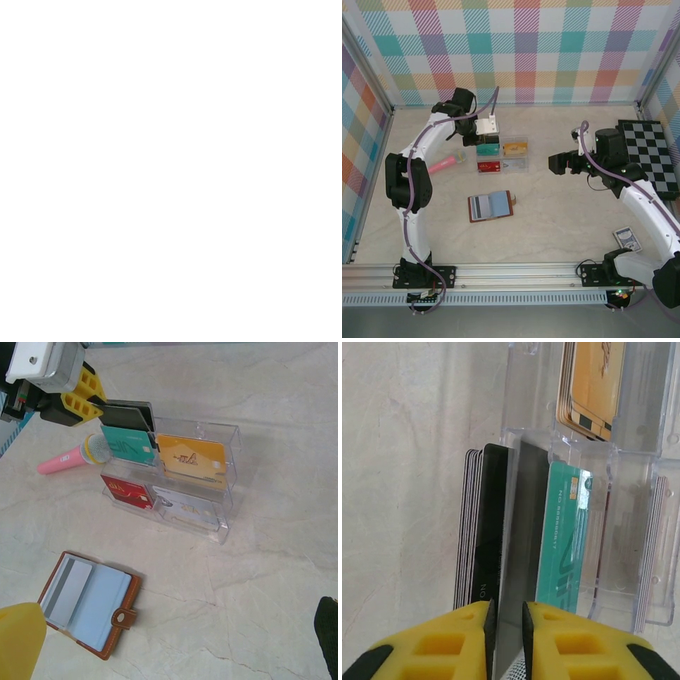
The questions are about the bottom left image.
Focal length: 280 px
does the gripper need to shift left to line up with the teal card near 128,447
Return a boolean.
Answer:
True
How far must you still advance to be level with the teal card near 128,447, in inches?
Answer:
12.3 inches.
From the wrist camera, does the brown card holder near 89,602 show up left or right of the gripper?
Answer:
Left.
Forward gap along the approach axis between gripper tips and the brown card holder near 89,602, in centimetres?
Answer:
20.7 centimetres.
